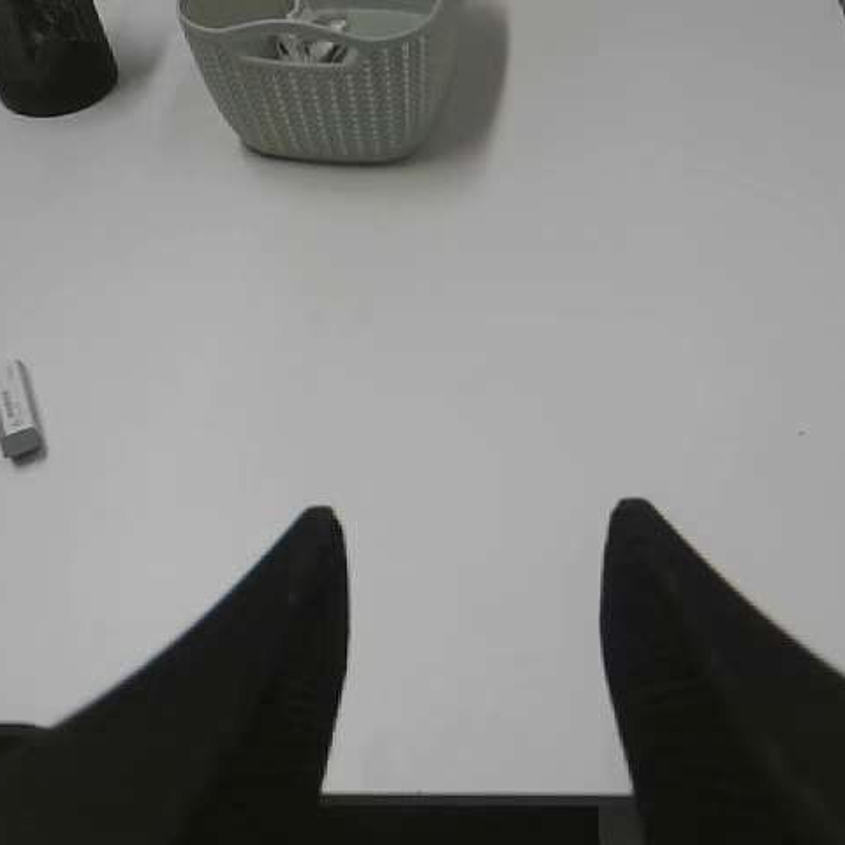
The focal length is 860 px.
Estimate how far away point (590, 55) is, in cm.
59.7
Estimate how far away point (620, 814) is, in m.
0.312
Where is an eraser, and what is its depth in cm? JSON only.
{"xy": [11, 396], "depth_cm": 40.7}
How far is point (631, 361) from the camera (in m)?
0.429
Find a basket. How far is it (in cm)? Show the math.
Pixel: (367, 106)
Edges: (206, 80), (448, 80)
Span in pixels = 448 - 206 = 242 px
Actual span ≈ 13.7 cm
Depth = focal length * actual span / span in pixels = 860 * 13.7 / 242 = 48.7 cm
